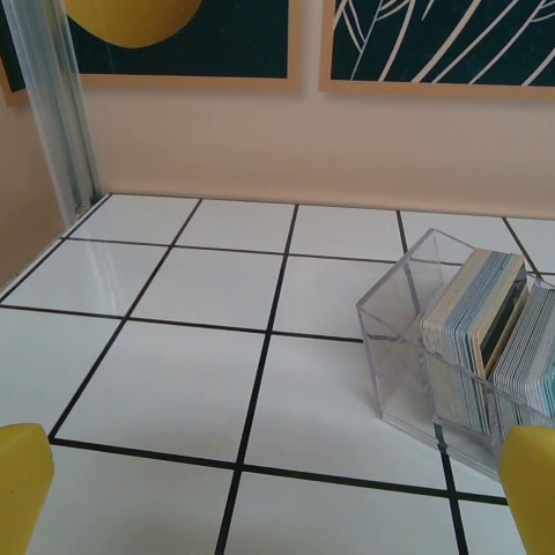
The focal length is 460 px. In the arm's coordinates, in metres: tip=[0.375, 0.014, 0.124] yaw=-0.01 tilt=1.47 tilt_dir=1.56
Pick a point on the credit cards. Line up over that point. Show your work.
Credit cards: at (496, 335)
Where the gripper would land: below the picture
Gap right in the picture ≈ 0.102 m
Gap up in the picture ≈ 0.100 m
Picture right, in the arm's axes = (cos(yaw), sin(yaw)) = (cos(-0.01), sin(-0.01)) = (1.000, -0.010)
Picture up, in the arm's axes = (-sin(yaw), cos(yaw)) = (0.010, 1.000)
Move = gap right × picture right + gap up × picture up = 0.102 × (1.000, -0.010) + 0.100 × (0.010, 1.000) = (0.103, 0.099) m
Goal = tip + move = (0.375, 0.014) + (0.103, 0.099) = (0.478, 0.113) m
Length of the move = √(0.103² + 0.099²) = 0.143 m
Lined up to begin with (within 0.02 m)? 0.143 ≥ 0.02, so no
